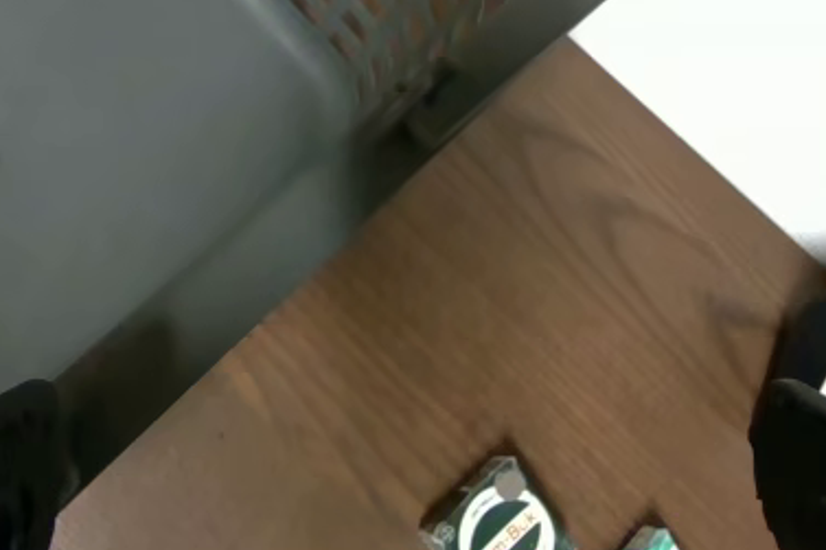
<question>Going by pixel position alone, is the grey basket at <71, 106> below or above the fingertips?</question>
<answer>above</answer>
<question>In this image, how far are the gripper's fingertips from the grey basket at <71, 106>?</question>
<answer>roughly 32.9 centimeters</answer>
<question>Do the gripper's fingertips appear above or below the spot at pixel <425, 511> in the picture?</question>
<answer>above</answer>
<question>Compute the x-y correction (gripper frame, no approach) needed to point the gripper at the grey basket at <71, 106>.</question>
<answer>left 17.3 centimeters, down 5.9 centimeters</answer>
